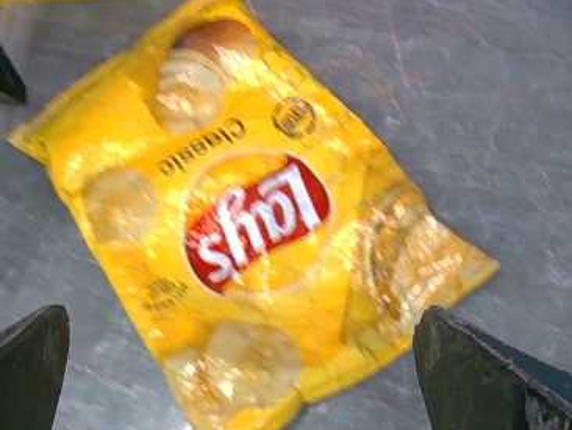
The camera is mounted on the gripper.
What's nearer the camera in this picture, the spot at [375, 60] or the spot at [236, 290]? the spot at [236, 290]
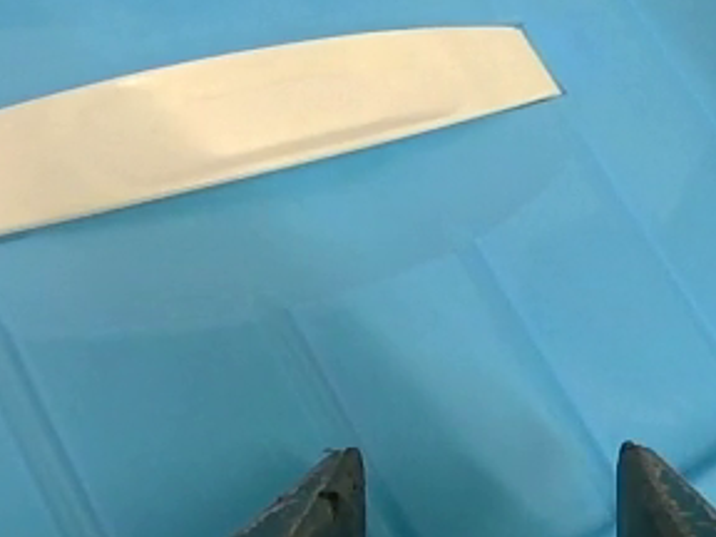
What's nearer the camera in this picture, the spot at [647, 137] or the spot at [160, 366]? the spot at [160, 366]
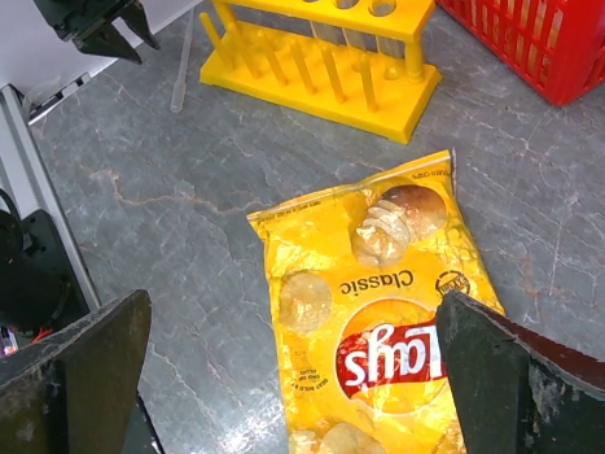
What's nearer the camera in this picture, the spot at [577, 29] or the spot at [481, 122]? the spot at [577, 29]
